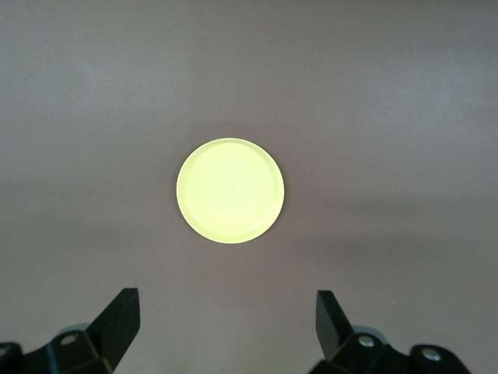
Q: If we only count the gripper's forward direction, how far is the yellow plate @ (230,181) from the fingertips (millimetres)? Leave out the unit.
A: 366
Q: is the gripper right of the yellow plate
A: yep
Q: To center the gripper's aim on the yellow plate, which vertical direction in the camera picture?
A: up
